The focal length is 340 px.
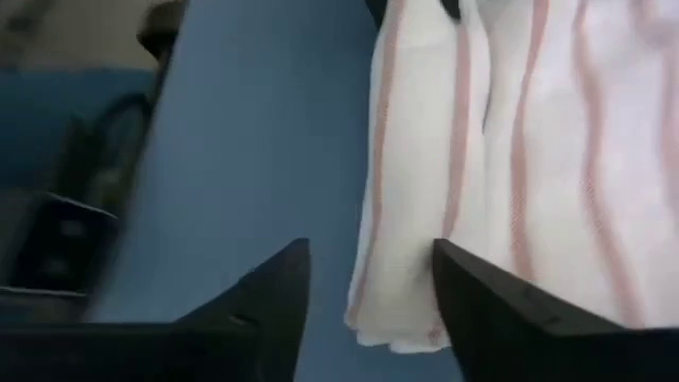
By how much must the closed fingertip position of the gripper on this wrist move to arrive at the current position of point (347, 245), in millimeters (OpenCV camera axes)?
(-7, 8, 61)

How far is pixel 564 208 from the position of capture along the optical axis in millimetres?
130

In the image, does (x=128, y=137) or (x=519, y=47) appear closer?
(x=519, y=47)

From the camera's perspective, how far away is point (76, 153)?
181 mm

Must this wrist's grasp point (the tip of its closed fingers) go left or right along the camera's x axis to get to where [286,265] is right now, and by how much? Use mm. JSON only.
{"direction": "left", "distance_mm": 24}

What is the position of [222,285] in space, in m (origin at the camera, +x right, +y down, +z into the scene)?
(-0.060, 0.047, 0.174)

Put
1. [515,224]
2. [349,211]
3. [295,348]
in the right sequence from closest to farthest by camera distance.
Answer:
[295,348] → [515,224] → [349,211]

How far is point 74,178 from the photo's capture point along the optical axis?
17.6 cm

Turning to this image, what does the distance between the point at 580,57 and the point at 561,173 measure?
5.3 cm

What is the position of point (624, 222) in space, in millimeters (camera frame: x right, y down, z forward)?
(107, 11, 128)

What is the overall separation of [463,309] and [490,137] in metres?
0.08

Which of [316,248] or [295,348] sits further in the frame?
[316,248]

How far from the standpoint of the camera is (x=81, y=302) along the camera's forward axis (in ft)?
0.57

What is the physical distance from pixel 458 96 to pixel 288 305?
8.7 centimetres

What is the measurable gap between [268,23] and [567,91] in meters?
0.17

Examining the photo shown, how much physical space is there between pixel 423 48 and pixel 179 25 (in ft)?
0.61

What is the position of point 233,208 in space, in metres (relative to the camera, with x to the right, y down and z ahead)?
(-0.058, 0.009, 0.185)

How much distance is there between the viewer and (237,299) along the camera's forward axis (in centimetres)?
6.6

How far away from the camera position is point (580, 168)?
0.13 meters

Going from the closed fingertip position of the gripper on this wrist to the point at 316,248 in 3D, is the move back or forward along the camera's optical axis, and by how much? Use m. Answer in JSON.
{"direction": "forward", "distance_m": 0.063}

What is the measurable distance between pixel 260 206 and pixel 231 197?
1.8cm

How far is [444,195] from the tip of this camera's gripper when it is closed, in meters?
0.03

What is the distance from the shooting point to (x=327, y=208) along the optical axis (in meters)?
0.18

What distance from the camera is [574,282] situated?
0.405ft

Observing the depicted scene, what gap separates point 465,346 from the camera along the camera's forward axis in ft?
0.27

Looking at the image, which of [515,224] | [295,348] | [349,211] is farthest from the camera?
[349,211]
